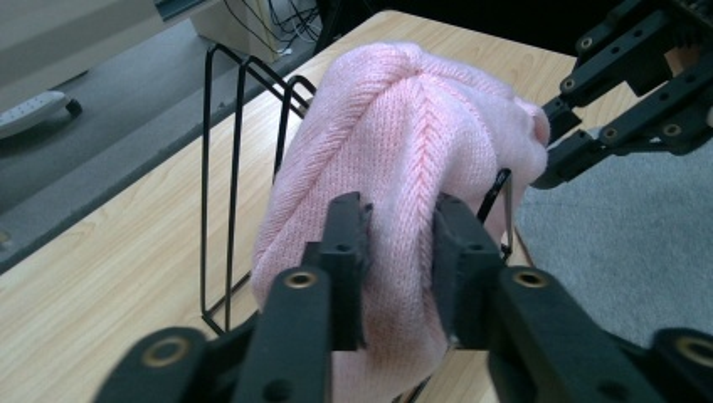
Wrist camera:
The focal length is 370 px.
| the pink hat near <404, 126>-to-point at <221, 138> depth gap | 31.2 cm. |
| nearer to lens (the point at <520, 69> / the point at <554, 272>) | The point at <554, 272>. |
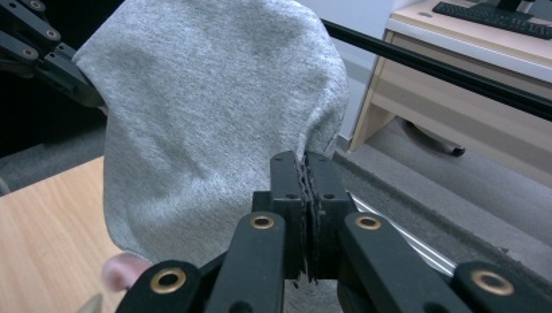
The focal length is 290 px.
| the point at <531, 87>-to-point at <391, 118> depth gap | 90.2 cm. |
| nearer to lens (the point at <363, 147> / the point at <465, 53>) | The point at <465, 53>. |
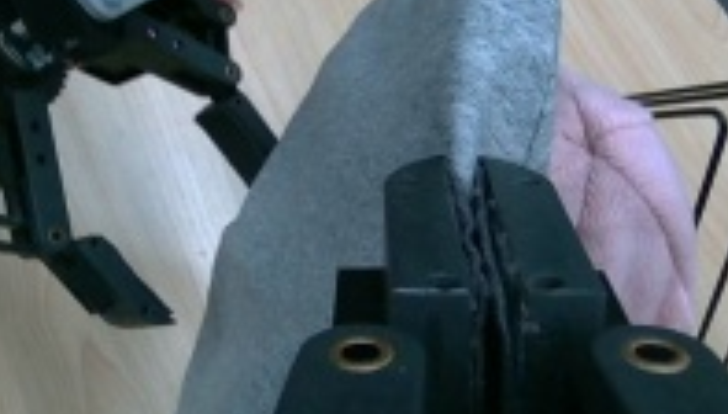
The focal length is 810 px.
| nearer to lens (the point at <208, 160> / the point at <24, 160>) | The point at <24, 160>. |
